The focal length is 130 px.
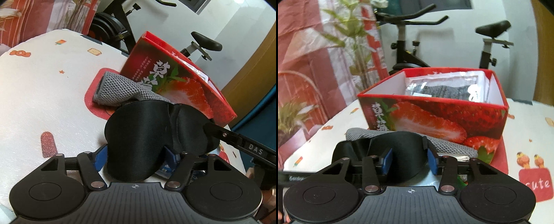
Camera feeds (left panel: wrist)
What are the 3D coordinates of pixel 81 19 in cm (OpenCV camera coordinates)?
(-26.0, -45.7, 44.6)

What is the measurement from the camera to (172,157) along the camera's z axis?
0.348 feet

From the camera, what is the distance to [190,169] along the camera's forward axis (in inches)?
2.84

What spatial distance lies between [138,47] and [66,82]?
0.147m

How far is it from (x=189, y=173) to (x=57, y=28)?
55.8cm

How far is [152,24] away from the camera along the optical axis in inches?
34.94

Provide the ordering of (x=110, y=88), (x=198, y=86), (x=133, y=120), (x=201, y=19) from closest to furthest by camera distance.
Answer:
1. (x=133, y=120)
2. (x=110, y=88)
3. (x=198, y=86)
4. (x=201, y=19)

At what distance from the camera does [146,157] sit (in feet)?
0.400

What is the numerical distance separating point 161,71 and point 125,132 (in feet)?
0.499

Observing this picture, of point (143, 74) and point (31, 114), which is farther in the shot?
point (143, 74)

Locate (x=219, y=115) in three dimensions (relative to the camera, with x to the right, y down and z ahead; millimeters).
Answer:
(206, -2, 271)

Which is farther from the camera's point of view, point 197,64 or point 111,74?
point 197,64

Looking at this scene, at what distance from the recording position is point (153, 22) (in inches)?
34.34

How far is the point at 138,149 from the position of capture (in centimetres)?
12.2

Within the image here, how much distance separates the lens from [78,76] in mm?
241

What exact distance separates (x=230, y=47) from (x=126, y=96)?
997mm

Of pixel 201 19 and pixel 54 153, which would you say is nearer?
pixel 54 153

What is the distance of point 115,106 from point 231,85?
737 mm

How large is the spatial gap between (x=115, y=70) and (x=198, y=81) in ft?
0.700

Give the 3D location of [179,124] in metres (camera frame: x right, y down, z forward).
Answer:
(0.056, 0.012, 0.162)

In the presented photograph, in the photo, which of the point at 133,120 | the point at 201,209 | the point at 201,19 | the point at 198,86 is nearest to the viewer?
the point at 201,209

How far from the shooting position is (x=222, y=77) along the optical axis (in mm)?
696

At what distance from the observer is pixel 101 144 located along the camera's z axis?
17.8 cm
